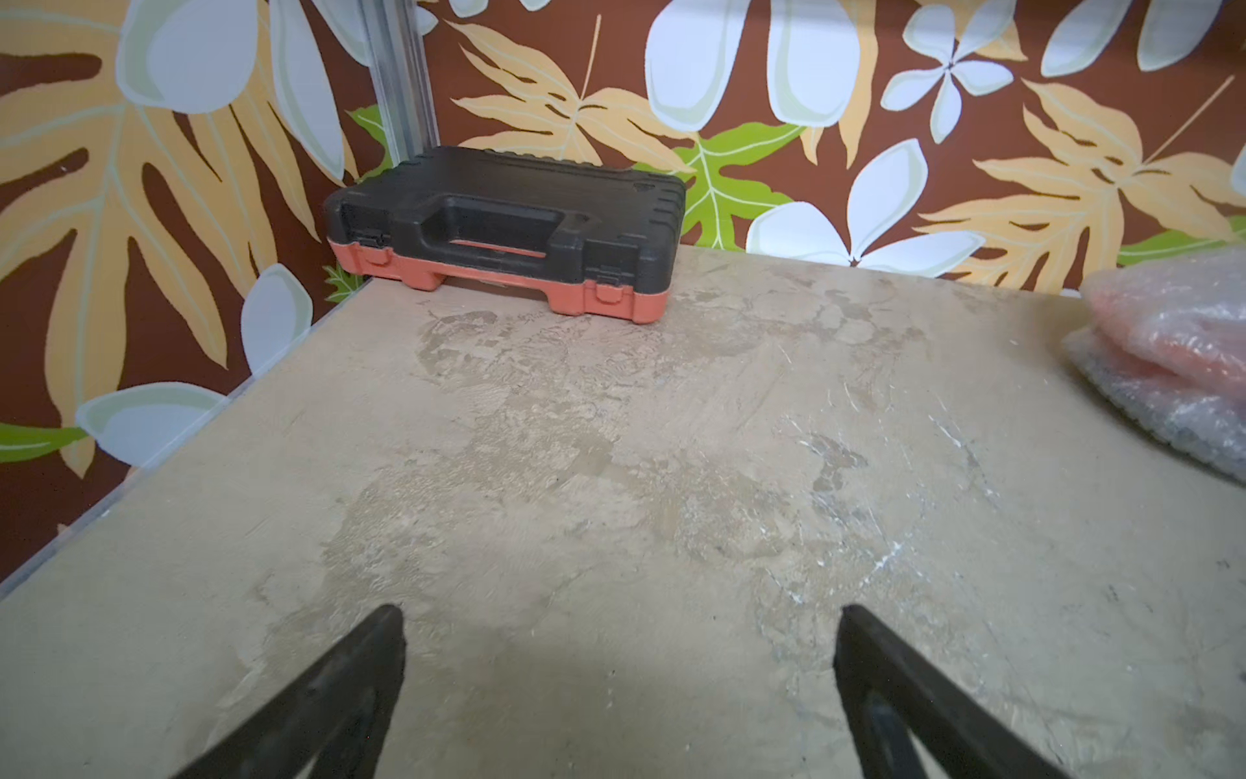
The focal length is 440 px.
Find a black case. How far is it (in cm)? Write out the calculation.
Pixel: (534, 217)
Endpoints: (344, 188), (678, 238)
Span in the image = √((678 - 344)² + (238 - 188)²) = 338 px
True span ≈ 26.8 cm
Distance from the camera = focal length · true span / span in the image = 440 · 26.8 / 338 = 34.9 cm
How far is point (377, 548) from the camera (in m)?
0.197
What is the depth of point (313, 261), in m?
0.366
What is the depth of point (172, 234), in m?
0.262
